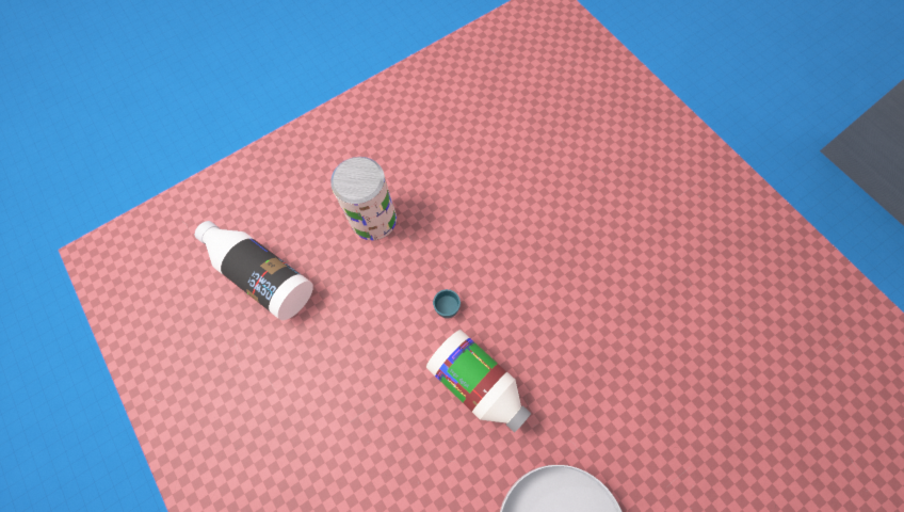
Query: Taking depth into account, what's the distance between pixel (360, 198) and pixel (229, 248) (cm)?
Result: 19.3 centimeters
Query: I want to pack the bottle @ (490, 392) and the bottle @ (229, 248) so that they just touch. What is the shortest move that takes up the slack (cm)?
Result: 19.0 centimeters
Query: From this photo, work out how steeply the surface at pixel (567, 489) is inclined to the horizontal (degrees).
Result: 0°
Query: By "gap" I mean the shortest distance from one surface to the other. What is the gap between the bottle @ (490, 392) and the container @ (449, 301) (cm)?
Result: 2.7 centimeters
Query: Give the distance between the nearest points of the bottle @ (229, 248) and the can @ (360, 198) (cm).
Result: 9.2 centimeters
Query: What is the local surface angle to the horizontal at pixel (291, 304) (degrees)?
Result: 90°
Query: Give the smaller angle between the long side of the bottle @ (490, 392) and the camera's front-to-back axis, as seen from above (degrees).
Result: 42°
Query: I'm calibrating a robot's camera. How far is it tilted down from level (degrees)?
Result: 69°
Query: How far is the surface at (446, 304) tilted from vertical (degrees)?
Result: 90°
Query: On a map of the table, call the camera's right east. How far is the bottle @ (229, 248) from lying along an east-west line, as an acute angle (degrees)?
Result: 36°
